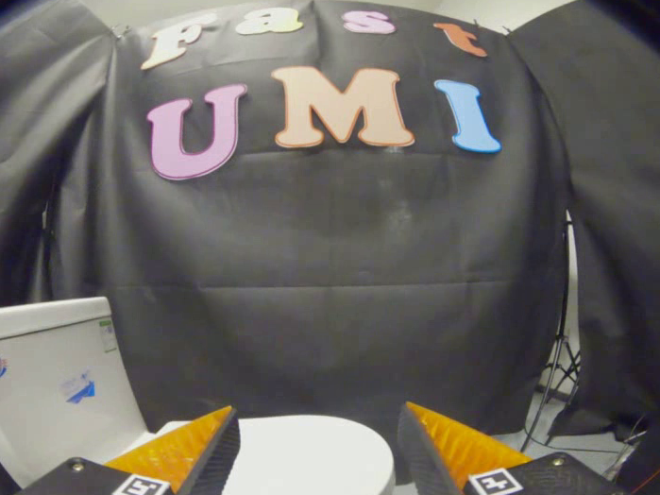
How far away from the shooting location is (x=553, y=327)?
0.71m

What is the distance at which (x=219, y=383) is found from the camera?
0.67 metres

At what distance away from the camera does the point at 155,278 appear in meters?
0.71

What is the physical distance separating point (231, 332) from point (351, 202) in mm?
465

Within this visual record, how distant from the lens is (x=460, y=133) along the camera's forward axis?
808 millimetres

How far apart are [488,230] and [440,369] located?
426mm

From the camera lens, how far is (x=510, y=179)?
2.526 feet

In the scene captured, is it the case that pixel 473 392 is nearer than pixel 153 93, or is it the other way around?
pixel 473 392

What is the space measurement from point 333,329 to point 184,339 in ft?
1.25

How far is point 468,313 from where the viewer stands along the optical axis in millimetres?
691

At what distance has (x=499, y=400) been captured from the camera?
68.0 cm

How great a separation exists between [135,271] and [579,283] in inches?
51.21

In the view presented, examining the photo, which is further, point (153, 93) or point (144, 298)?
point (153, 93)

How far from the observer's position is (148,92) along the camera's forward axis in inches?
31.79

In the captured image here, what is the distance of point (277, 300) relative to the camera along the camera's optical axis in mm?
702

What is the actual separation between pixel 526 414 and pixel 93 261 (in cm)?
140.5

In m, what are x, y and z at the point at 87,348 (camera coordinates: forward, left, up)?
(0.373, 0.407, -0.172)

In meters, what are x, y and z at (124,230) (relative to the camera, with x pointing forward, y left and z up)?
(0.723, 0.563, 0.079)

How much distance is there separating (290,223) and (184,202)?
293mm

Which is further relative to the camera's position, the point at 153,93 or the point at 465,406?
the point at 153,93

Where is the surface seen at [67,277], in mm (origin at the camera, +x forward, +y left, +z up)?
(623, 718, -55)
